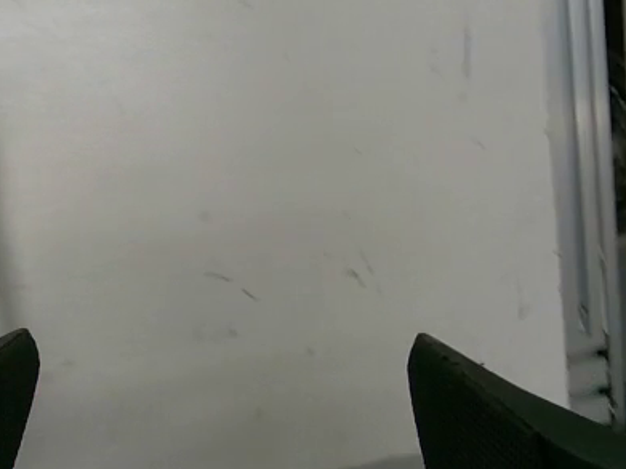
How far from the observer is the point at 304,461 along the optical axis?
1.321 feet

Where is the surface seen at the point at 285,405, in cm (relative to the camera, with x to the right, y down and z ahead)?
(-1.8, 11.0, 39.6)

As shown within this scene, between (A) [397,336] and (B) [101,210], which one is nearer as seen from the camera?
(B) [101,210]

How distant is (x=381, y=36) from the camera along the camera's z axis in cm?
39.6

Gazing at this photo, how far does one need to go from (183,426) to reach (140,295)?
87 millimetres

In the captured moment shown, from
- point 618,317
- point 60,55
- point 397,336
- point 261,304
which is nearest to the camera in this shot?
point 60,55

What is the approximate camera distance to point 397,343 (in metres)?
0.415

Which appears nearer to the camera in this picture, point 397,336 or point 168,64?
point 168,64

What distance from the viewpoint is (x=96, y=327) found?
0.358m

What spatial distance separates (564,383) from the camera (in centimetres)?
45.4

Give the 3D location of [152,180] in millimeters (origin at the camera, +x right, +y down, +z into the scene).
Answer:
(-94, -32, 362)

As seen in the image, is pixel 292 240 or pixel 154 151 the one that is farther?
pixel 292 240

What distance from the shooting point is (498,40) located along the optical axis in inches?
16.48

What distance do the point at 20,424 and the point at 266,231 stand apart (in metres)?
0.259

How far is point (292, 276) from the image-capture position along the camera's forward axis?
0.391 meters

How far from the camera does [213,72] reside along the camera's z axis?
14.49 inches

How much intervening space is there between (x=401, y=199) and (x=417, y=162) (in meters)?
0.025

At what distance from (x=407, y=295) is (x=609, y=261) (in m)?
0.178

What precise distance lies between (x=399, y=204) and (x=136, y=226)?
0.165 meters

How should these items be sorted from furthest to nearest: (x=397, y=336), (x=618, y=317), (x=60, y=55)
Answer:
(x=618, y=317)
(x=397, y=336)
(x=60, y=55)

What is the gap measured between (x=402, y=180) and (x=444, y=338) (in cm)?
10.9

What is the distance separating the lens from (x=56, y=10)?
341 mm

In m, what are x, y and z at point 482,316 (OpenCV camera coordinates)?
(0.113, 0.055, 0.431)
